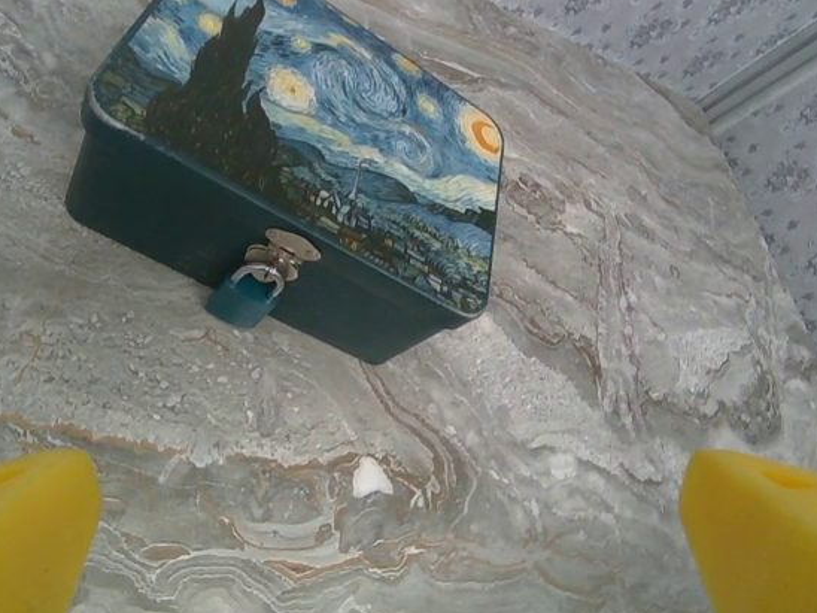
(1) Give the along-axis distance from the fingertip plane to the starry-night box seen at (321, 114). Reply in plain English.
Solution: The fingertips would come level with the starry-night box seen at (321, 114) after a forward move of 18 centimeters.
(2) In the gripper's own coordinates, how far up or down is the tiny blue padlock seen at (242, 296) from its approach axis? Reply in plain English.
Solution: The gripper's vertical error to the tiny blue padlock seen at (242, 296), expressed in its own frame, is 5 centimeters down.
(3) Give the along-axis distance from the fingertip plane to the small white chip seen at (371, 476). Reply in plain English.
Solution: The fingertips would come level with the small white chip seen at (371, 476) after a forward move of 13 centimeters.
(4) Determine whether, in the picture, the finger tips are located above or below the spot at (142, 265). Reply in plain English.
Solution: The finger tips appear below the spot at (142, 265) in the picture.
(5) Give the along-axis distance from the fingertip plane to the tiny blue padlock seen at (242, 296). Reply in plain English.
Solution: The fingertips would come level with the tiny blue padlock seen at (242, 296) after a forward move of 15 centimeters.
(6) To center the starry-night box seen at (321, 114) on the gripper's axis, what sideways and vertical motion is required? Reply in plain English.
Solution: The in-plane displacement from the gripper axis to the starry-night box seen at (321, 114) amounts to 3 centimeters to the left and 2 centimeters up.
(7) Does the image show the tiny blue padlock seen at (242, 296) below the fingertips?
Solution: Nope.
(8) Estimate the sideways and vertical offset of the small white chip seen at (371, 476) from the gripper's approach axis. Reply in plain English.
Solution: Aligning the claw with the small white chip seen at (371, 476) in the tool frame takes 1 centimeter to the left and 13 centimeters down.
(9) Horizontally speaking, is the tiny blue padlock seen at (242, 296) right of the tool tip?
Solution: nope
